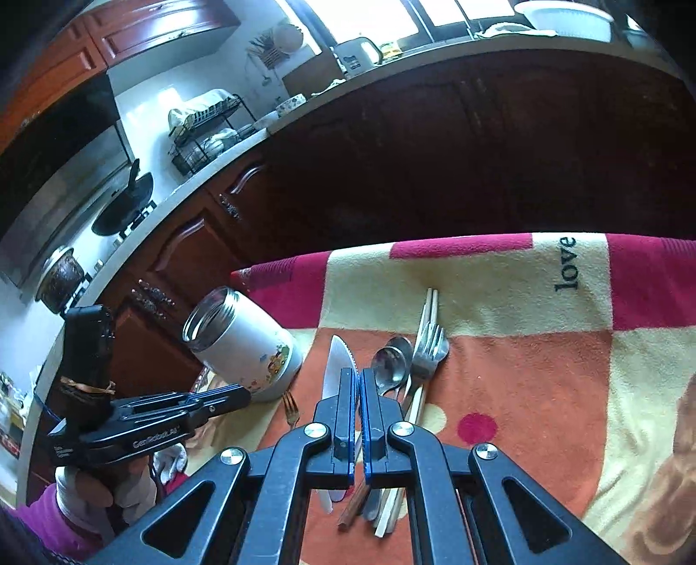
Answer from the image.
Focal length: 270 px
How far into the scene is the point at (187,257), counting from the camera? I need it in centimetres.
approx. 75.2 centimeters
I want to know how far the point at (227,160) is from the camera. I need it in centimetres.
approx. 79.3 centimeters
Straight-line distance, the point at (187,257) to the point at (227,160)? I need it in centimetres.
approx. 38.6 centimeters
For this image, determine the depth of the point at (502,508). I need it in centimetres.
approx. 4.4 centimeters
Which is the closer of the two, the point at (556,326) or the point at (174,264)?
the point at (556,326)
